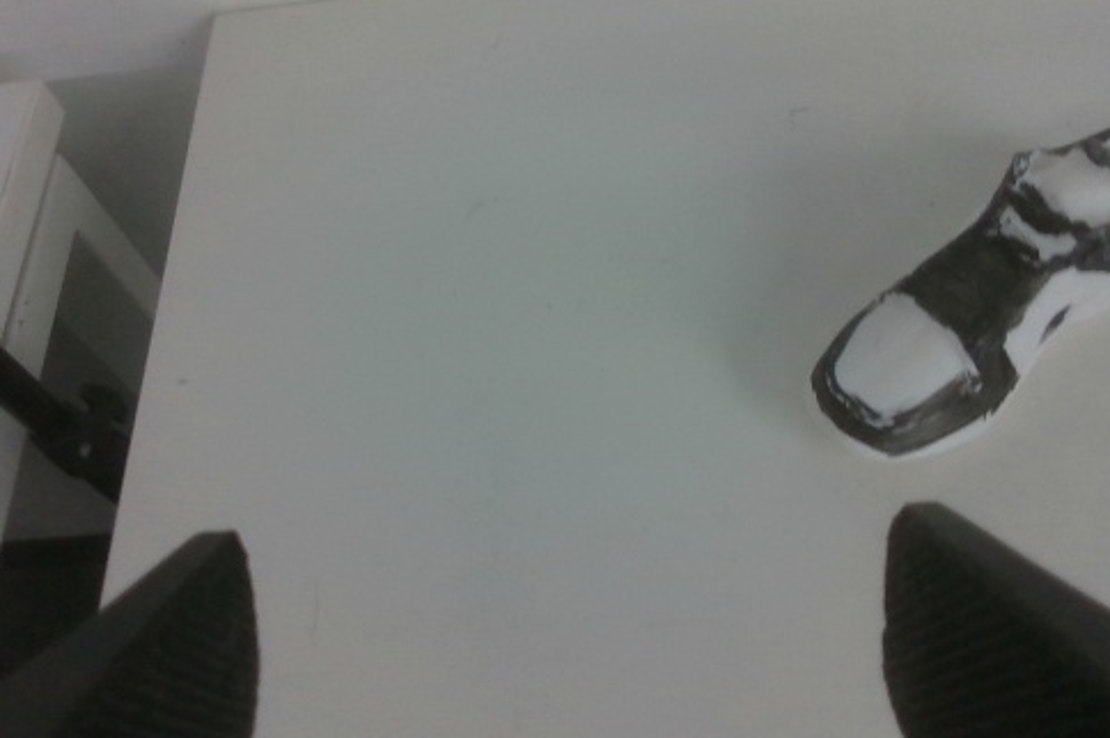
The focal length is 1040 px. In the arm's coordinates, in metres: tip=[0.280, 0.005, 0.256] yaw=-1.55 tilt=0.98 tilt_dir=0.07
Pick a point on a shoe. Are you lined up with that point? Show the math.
Shoe: at (1005, 278)
Where the gripper would land if it went straight down: below the image
Error right in the image ≈ 0.136 m
Error up in the image ≈ 0.166 m
Image right, in the arm's axes = (cos(yaw), sin(yaw)) = (cos(-1.55), sin(-1.55)) = (0.021, -1.000)
Image up, in the arm's axes = (-sin(yaw), cos(yaw)) = (1.000, 0.021)
Move = error right × image right + error up × image up = 0.136 × (0.021, -1.000) + 0.166 × (1.000, 0.021) = (0.169, -0.133) m
Target = tip + move = (0.280, 0.005) + (0.169, -0.133) = (0.449, -0.128) m
Length of the move = √(0.169² + (-0.133)²) = 0.215 m
Lined up (within 0.02 m)? 0.215 ≥ 0.02, so no
